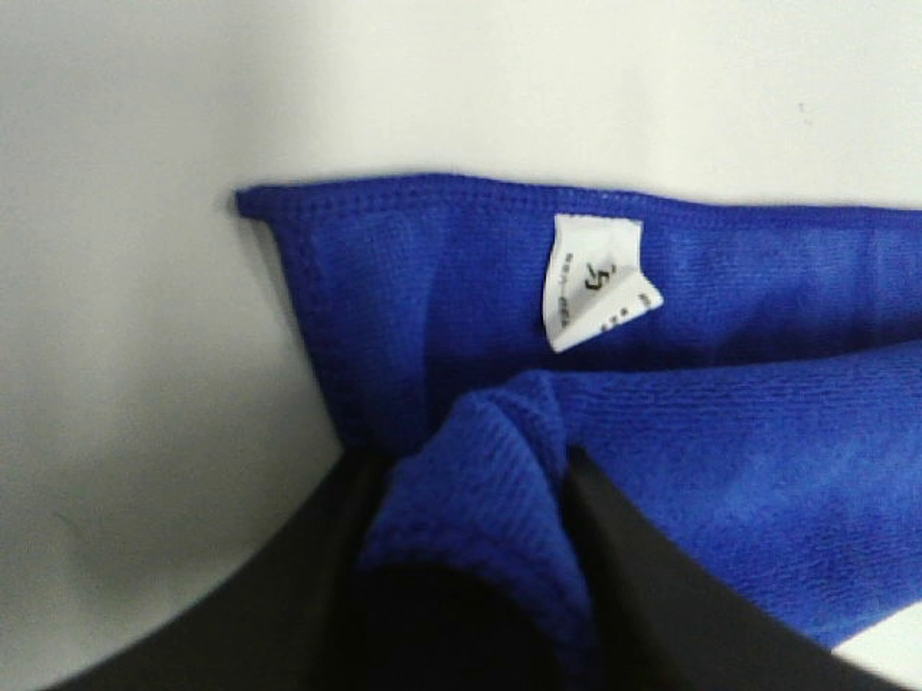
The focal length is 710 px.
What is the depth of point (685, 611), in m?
0.073
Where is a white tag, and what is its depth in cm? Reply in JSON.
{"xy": [594, 279], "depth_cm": 13.8}
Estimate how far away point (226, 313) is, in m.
0.111
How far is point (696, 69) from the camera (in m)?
0.160
